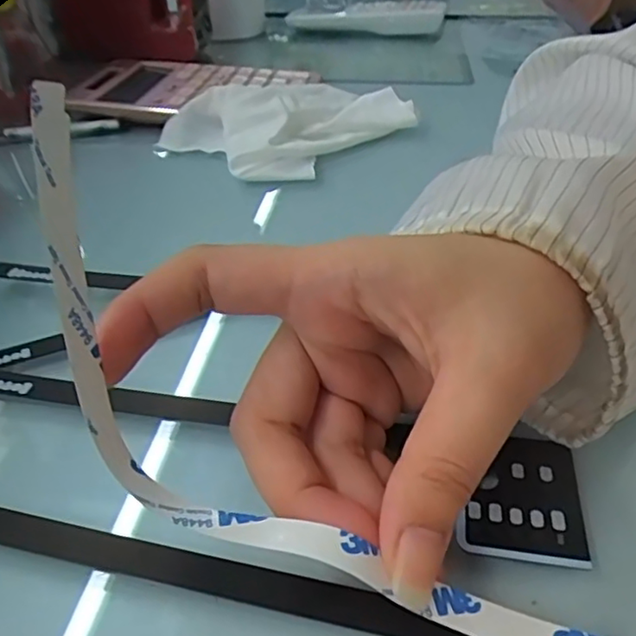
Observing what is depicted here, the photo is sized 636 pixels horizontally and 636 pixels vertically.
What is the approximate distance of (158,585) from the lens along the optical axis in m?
0.169

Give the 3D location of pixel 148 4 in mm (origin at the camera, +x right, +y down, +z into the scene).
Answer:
(-148, -273, 535)

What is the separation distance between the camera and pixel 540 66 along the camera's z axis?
0.335 m

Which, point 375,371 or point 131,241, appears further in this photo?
point 131,241

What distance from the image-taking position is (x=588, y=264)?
167 mm

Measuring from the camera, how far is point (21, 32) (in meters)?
0.465

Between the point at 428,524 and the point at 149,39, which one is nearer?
the point at 428,524

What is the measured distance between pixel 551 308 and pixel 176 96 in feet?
1.264

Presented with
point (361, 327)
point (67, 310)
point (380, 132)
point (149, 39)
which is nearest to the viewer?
point (67, 310)

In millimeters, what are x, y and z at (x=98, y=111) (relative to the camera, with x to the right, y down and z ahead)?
(-156, -147, 437)

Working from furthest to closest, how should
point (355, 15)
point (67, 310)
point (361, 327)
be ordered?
point (355, 15), point (361, 327), point (67, 310)

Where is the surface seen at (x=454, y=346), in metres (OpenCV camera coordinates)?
(0.035, 0.007, 0.159)

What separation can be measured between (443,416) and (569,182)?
8.2 cm

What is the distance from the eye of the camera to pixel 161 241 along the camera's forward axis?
45.0cm

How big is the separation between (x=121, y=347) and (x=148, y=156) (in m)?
0.287

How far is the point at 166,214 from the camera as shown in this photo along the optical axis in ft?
1.436

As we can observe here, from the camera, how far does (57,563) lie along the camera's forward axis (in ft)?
0.574

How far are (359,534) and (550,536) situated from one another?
0.064m

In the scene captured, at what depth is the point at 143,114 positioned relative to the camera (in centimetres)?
43.9

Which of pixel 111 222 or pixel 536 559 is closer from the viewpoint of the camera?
pixel 536 559

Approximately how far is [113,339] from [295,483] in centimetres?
6.0

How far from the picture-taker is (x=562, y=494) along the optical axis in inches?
7.45

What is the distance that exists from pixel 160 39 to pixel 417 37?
0.250 m
